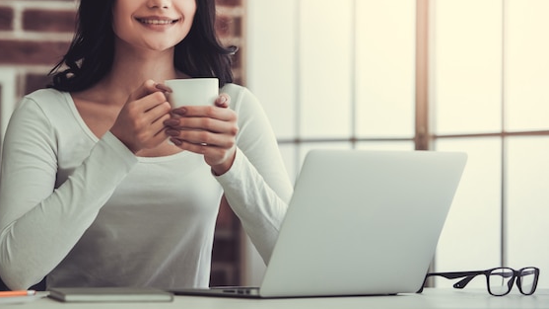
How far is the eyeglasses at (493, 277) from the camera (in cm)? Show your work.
Edge pixels: (422, 283), (538, 282)
Physical size: about 15.2 cm
Size in the image = sqrt((538 - 422)^2 + (283 - 282)^2) = 116 px
Focal length: about 1570 px
Depth = focal length * physical size / size in the image = 1570 * 15.2 / 116 = 205.7 cm
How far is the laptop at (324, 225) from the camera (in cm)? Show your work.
Edge pixels: (176, 292), (465, 155)
Physical size: about 39.4 cm
Size in the image = sqrt((465 - 176)^2 + (292 - 155)^2) = 320 px
Depth = focal length * physical size / size in the image = 1570 * 39.4 / 320 = 193.3 cm
